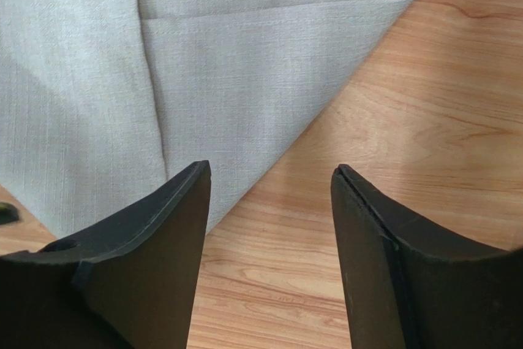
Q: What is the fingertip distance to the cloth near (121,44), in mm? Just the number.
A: 139
